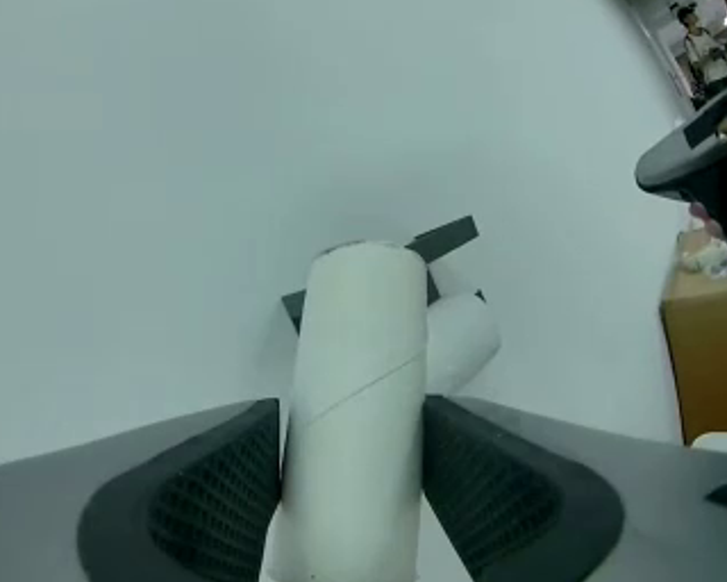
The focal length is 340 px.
Prompt: what depth is the point at (144,92) at
A) 11.6 cm
B) 25.2 cm
C) 120.1 cm
D) 55.0 cm
Response: B

Prompt: Measure the straight-line distance from the point at (96,87) to the point at (314,194).
A) 45.4 cm
B) 23.9 cm
C) 12.5 cm
Response: B

Prompt: Work out how far the point at (448,71) is from the camera's viewpoint.
A) 30.0 cm
B) 19.0 cm
C) 47.5 cm
D) 75.2 cm
Response: C

Prompt: camera distance: the point at (357,271) less than the point at (232,42)?
A) No
B) Yes
Response: B

Prompt: For this photo, is the point at (314,194) or the point at (600,180) closer to the camera?
A) the point at (600,180)
B) the point at (314,194)
Response: B

Prompt: Tell me how far it is between the point at (232,42) and the point at (144,92).
A) 1.7 cm
B) 3.2 cm
C) 6.2 cm
D) 12.0 cm
Response: D

Prompt: Tell me how far into the scene the point at (96,87) sits, measured from the camera.
A) 32.3 cm
B) 23.0 cm
Response: B

